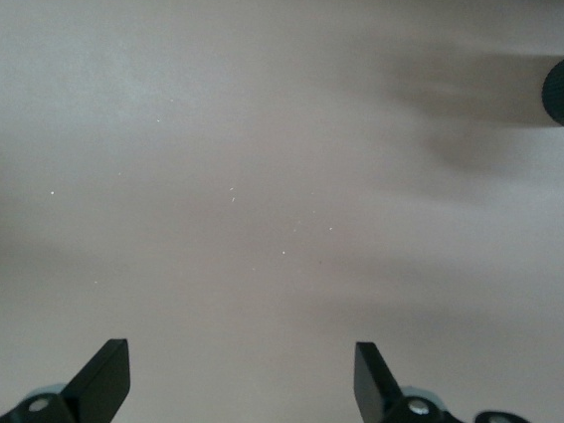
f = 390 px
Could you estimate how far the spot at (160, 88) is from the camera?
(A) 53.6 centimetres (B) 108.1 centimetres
(A)
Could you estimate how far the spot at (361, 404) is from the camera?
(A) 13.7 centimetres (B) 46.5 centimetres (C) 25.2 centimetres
(A)
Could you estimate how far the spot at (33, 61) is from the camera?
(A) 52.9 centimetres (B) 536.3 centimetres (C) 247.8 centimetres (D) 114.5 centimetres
(A)
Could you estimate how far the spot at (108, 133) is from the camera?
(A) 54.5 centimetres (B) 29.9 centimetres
(A)
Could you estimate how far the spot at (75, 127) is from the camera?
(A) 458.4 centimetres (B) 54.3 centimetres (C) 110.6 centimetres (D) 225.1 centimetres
(B)
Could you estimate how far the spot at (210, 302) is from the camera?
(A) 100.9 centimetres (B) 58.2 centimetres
(B)
